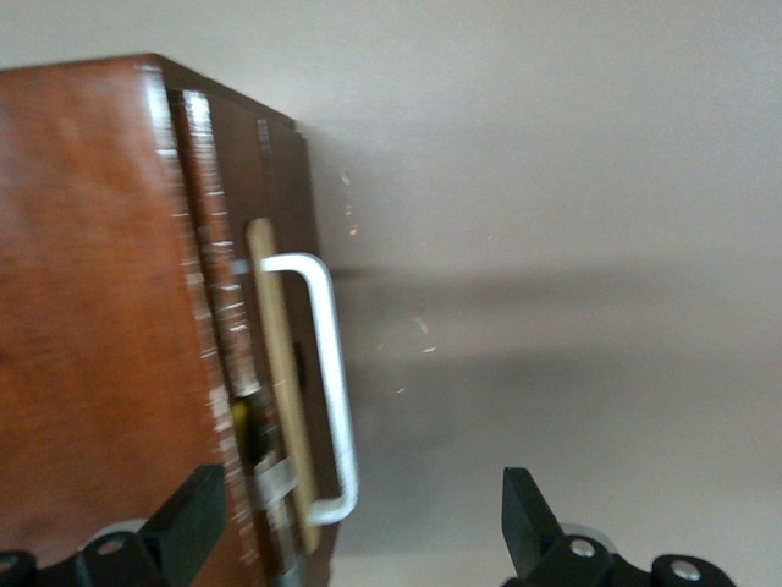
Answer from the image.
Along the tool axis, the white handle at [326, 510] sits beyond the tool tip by 0.110 meters.
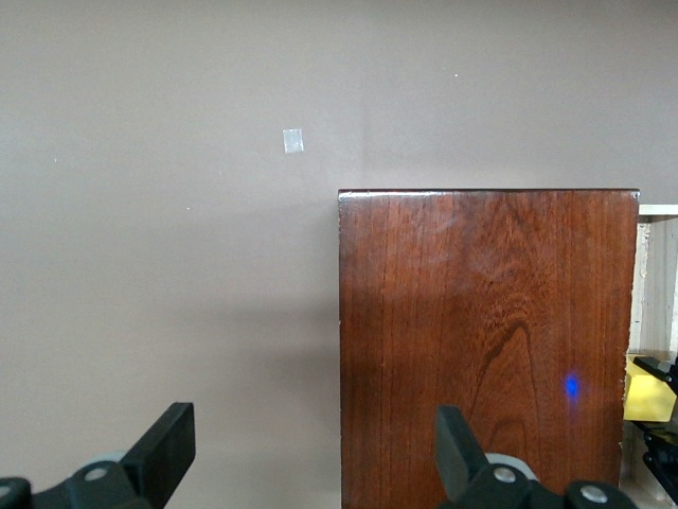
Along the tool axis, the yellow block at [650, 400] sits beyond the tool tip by 0.237 meters.
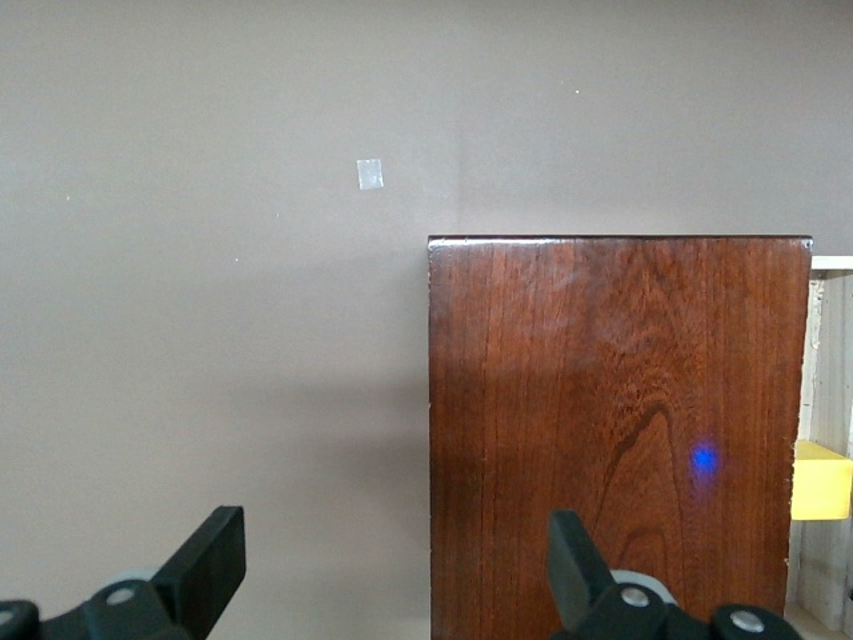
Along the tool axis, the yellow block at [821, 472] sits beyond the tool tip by 0.232 meters.
